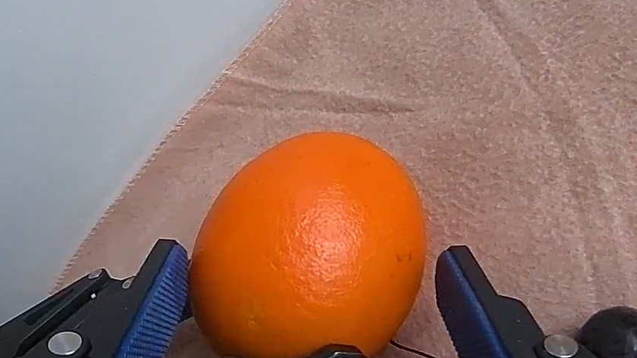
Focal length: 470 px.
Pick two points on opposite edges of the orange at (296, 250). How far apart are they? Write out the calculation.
Real size ≈ 6.0 cm
Endpoints: (191, 265), (424, 232)
Apparent size = √((424 - 191)² + (265 - 232)²) = 235 px
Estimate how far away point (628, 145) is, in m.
0.12
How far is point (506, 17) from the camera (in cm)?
16.2
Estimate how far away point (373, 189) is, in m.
0.11
